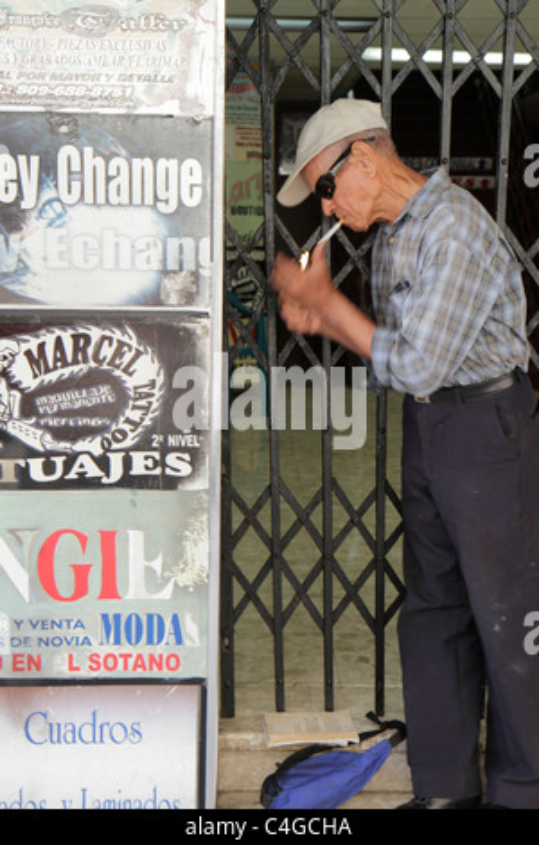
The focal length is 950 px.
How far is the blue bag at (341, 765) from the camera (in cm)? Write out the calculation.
Opposite edges: (261, 805), (405, 727)
True size ≈ 43.2 cm
Size in the image = √((405 - 261)² + (805 - 727)²) = 164 px
Distance from the camera = focal length · true size / size in the image = 950 · 43.2 / 164 = 250.2 cm
